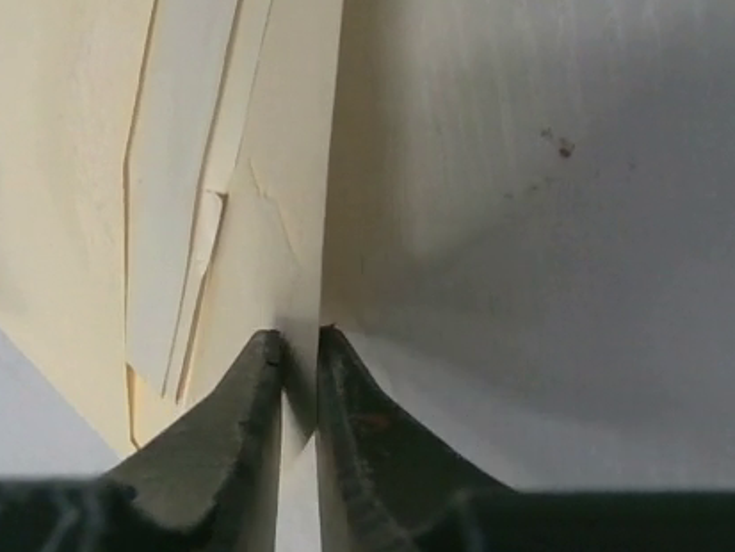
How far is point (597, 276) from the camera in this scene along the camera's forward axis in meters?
0.12

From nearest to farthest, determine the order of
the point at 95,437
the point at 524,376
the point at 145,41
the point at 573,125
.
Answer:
the point at 573,125, the point at 524,376, the point at 145,41, the point at 95,437

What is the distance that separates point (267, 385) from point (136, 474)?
35 mm

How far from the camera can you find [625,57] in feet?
0.35

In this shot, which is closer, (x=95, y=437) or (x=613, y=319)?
(x=613, y=319)

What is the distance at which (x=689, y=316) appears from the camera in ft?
0.37

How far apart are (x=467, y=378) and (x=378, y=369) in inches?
0.83

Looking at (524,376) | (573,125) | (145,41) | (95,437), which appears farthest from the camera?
(95,437)

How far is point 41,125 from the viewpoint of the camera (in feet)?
0.68

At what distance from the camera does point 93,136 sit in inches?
7.54

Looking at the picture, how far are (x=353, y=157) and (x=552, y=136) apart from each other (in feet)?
0.13

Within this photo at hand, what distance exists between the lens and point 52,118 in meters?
0.20

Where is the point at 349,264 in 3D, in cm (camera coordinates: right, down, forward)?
(-0.4, -0.2, 15.1)

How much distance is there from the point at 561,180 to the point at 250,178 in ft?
0.22

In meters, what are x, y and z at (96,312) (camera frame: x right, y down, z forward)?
(-0.080, 0.011, 0.221)

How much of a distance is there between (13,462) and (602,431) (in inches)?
10.60

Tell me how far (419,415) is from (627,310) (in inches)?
1.99

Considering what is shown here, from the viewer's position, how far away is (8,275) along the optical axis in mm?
253

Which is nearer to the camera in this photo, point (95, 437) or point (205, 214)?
point (205, 214)

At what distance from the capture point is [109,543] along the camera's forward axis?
0.03 meters

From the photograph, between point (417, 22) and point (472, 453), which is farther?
point (472, 453)

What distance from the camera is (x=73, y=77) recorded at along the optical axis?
0.617 feet

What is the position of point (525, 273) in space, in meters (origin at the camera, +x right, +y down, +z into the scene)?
(0.025, -0.001, 0.128)
